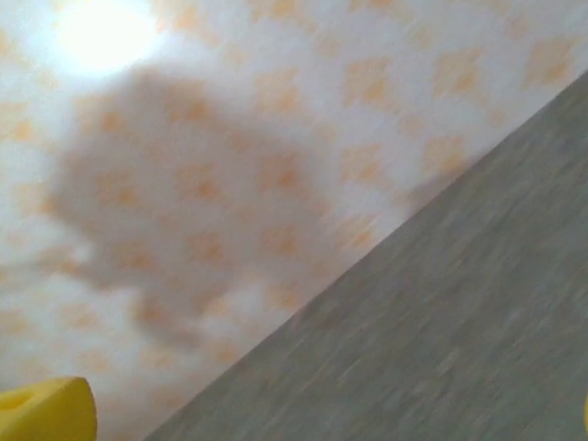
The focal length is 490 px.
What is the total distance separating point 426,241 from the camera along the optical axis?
1.754 feet

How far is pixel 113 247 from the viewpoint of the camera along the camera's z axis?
2.085 feet

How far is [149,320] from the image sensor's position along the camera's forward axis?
70.6cm

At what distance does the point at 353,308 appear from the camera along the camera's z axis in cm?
58.0

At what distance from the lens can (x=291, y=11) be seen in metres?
0.467

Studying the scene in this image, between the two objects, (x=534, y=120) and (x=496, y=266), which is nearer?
(x=496, y=266)

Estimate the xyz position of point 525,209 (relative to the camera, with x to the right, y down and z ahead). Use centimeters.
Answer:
(21.5, -1.0, 43.9)

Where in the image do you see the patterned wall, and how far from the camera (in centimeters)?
(306,62), 49.3 centimeters

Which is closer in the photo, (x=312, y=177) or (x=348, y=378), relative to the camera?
(x=348, y=378)

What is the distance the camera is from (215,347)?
0.732 m

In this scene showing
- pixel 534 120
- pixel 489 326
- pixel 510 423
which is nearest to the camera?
pixel 510 423

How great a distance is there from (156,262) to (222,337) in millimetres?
153

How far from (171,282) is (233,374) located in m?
0.174

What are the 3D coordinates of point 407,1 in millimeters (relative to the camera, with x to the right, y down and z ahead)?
(108, -208, 455)

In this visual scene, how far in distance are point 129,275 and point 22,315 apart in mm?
177

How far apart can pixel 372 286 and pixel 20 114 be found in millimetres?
425

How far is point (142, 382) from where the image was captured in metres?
0.781

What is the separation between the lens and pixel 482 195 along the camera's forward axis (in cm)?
50.0
